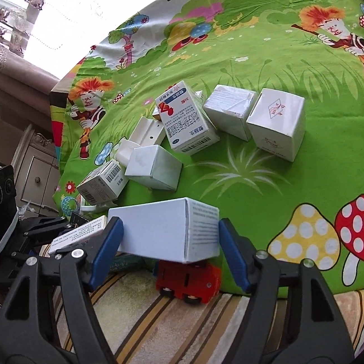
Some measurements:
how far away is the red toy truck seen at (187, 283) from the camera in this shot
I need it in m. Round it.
0.12 m.
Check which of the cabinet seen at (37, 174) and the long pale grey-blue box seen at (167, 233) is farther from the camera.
The cabinet.
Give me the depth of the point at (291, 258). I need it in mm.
106 mm.
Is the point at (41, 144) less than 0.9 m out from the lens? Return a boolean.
True
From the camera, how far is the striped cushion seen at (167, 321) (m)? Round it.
0.10 m.
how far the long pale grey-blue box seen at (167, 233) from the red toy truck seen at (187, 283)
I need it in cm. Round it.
5 cm.
